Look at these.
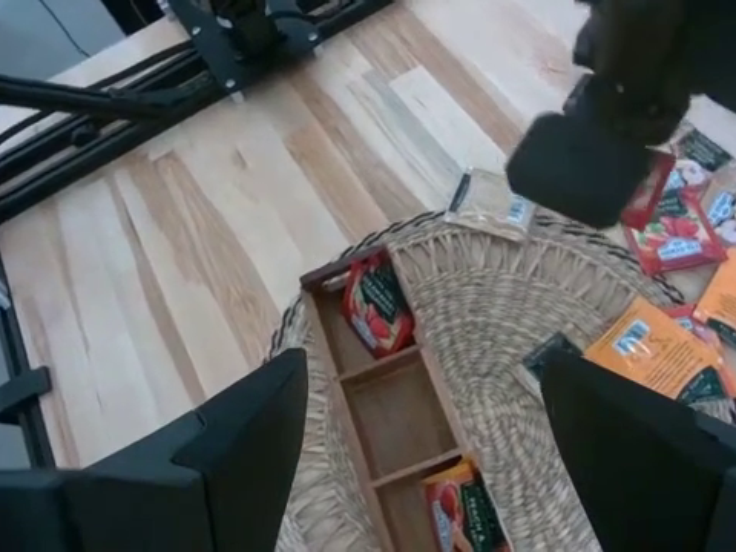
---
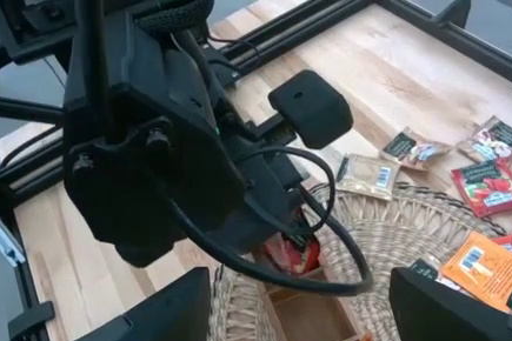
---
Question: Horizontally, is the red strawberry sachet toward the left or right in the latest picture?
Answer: Right.

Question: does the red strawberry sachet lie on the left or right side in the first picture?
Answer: Right.

